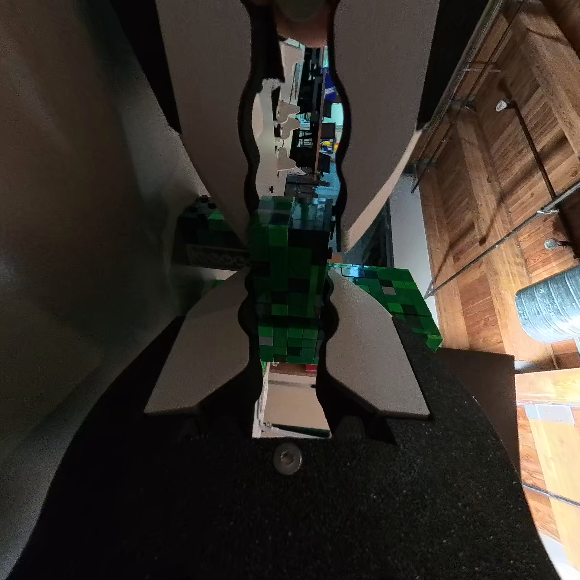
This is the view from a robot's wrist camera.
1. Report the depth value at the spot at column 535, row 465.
2.628 m
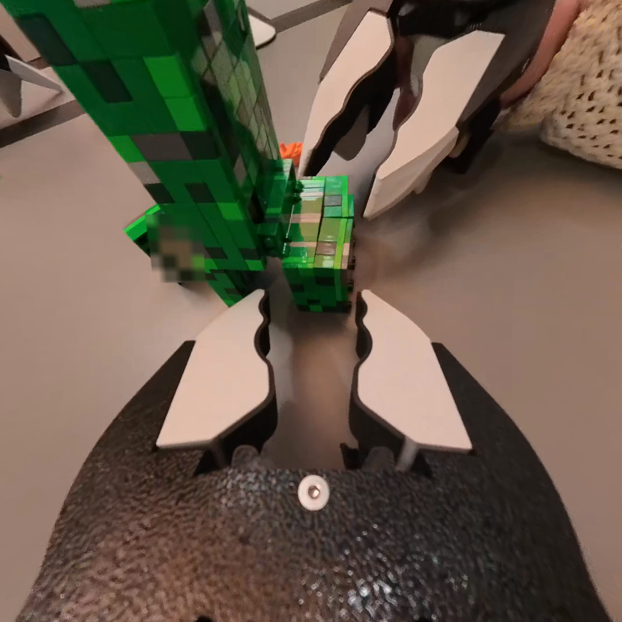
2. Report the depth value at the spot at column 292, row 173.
0.139 m
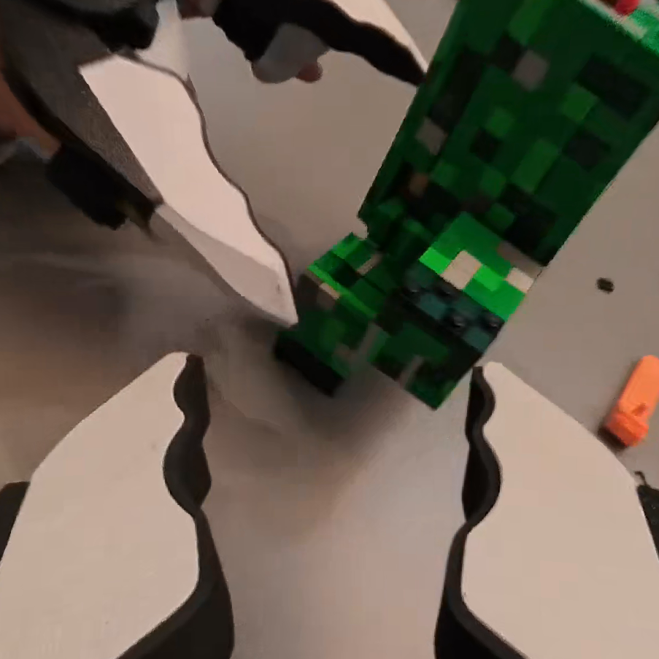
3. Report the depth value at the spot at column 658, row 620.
0.065 m
